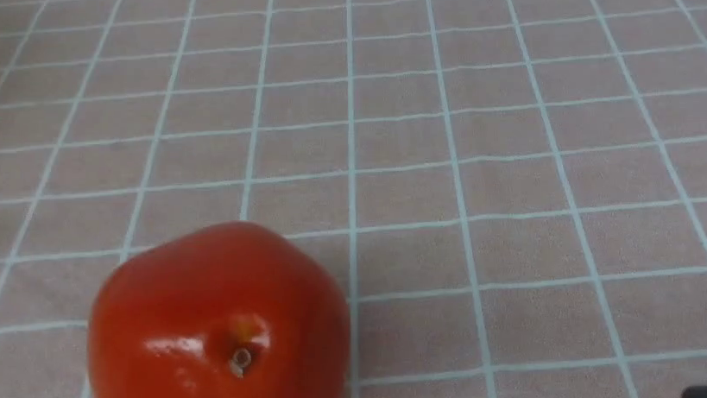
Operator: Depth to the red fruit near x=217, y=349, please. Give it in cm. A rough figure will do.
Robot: Around 21 centimetres.
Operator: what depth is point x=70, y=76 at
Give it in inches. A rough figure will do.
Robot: 18 inches from the camera.
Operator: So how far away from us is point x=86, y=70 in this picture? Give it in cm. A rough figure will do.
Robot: Its depth is about 46 centimetres.
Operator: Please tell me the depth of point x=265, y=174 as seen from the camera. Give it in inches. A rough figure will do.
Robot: 15 inches from the camera.
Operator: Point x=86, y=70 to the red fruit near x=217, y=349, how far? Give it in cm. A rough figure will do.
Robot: Around 30 centimetres, point to point.
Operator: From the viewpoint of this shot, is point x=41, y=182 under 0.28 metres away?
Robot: No
